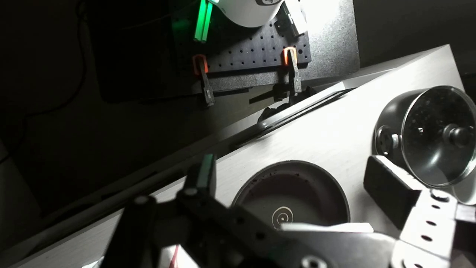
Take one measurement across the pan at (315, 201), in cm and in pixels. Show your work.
True size ≈ 24.9 cm
Edge pixels: (234, 197), (342, 191)
Size in pixels = √((342 - 234)² + (197 - 191)²) = 108 px
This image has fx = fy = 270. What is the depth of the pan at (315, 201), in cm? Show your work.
Depth = focal length · true size / size in pixels = 270 · 24.9 / 108 = 62.2 cm
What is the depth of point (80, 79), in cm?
140.4
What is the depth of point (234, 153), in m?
0.665
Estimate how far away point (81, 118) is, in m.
1.414
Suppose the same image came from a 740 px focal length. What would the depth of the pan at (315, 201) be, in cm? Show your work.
Depth = focal length · true size / size in pixels = 740 · 24.9 / 108 = 170.6 cm
